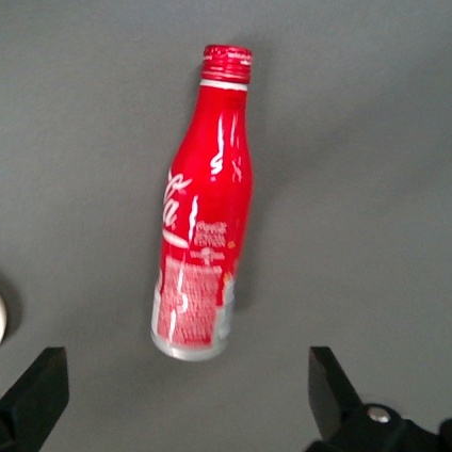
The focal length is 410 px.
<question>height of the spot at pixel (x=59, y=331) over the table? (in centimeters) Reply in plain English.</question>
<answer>Its height is 0.0 cm.</answer>
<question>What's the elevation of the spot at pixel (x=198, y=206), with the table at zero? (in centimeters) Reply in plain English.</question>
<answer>Its height is 5.5 cm.</answer>
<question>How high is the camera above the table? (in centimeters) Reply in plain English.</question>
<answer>It's 26.1 cm up.</answer>
